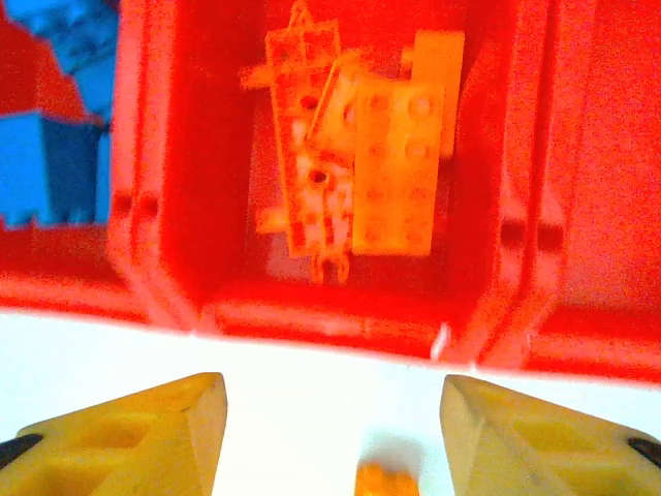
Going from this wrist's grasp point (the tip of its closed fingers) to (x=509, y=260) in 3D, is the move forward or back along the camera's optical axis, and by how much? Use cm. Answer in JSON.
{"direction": "forward", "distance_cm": 2.3}

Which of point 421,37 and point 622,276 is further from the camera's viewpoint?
point 622,276

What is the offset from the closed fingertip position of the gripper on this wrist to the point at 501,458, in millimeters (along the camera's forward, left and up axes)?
(-30, -26, 0)

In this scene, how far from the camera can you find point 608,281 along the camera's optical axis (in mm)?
184

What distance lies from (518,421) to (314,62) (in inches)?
6.16

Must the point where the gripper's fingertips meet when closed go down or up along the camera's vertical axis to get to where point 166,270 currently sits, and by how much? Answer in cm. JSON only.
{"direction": "up", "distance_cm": 2.6}

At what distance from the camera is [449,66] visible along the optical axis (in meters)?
0.157

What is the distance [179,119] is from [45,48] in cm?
14.3

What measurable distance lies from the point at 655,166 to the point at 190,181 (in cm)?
19.8

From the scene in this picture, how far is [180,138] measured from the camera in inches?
5.30

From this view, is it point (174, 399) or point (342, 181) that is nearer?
point (174, 399)

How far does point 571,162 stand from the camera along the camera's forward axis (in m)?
0.113

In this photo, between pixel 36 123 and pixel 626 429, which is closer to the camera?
pixel 626 429

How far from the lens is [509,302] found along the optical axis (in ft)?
0.397

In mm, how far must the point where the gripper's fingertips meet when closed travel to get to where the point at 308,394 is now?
120

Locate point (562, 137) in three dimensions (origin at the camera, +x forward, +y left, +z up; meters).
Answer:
(0.113, -0.066, 0.031)

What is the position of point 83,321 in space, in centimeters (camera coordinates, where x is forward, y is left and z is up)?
(22.1, 13.4, -4.0)

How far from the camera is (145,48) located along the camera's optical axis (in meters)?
0.126

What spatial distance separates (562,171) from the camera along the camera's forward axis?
0.113 metres

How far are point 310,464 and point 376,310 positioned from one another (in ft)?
0.333

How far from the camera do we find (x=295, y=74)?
176 millimetres

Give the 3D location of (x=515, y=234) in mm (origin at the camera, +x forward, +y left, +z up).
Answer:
(116, -54, 4)

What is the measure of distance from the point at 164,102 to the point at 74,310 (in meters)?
0.112

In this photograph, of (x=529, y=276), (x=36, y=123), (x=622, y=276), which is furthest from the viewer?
(x=622, y=276)

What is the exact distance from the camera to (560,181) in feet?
0.371

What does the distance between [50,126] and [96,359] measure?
12.5 centimetres

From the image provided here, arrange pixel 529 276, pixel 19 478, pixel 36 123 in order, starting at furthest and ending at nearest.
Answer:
pixel 36 123, pixel 529 276, pixel 19 478
